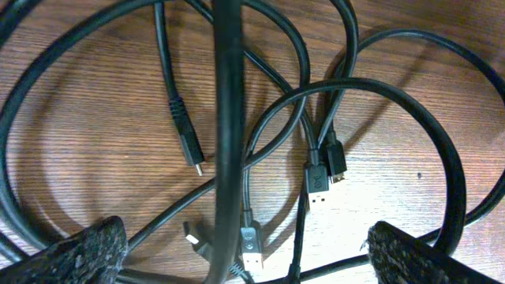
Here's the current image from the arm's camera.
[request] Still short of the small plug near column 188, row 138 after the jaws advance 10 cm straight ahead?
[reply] no
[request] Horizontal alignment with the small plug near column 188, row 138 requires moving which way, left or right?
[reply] left
